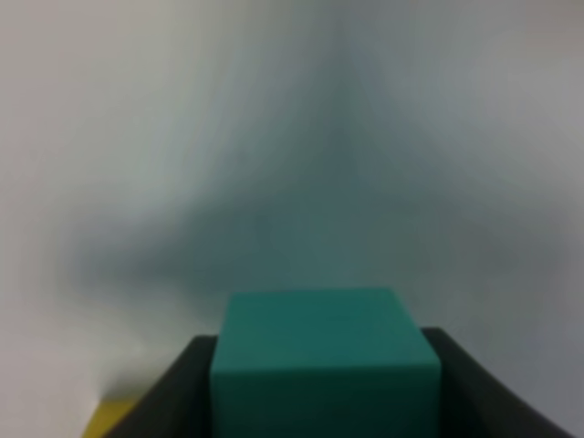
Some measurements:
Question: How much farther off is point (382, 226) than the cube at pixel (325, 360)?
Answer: roughly 5.7 centimetres

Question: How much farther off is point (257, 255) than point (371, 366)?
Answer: roughly 5.8 centimetres

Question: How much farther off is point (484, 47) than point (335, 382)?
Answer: roughly 5.1 centimetres

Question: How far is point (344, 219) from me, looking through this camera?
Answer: roughly 16.3 centimetres

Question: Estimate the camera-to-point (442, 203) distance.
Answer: roughly 16.3 centimetres

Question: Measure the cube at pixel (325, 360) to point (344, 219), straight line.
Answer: roughly 6.3 centimetres

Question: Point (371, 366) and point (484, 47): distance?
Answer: roughly 9.9 centimetres

